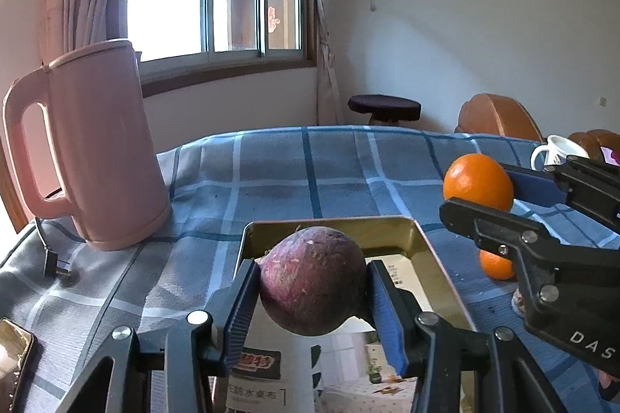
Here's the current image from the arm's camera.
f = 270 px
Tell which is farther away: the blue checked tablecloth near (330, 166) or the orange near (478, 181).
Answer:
The blue checked tablecloth.
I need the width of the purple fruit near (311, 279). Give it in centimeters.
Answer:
4.6 cm.
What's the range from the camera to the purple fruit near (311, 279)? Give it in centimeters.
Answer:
9.5 cm.
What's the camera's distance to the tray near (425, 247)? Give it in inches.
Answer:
7.8 in.
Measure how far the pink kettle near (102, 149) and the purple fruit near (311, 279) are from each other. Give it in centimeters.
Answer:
25.7 cm.
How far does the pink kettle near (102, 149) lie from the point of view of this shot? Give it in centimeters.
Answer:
21.3 cm.
